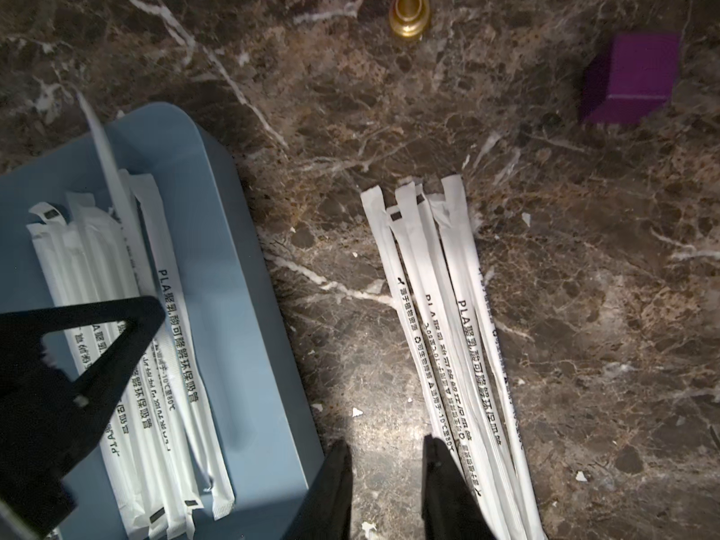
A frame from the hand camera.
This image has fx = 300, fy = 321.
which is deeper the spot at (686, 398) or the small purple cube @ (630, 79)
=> spot at (686, 398)
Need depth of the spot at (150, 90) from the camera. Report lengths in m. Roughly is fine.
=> 0.23
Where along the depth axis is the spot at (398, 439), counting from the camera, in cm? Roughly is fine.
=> 21
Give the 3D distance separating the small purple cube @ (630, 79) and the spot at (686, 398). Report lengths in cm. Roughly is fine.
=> 17
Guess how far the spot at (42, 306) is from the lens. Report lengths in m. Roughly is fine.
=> 0.24
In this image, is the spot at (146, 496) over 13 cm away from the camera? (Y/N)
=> Y.
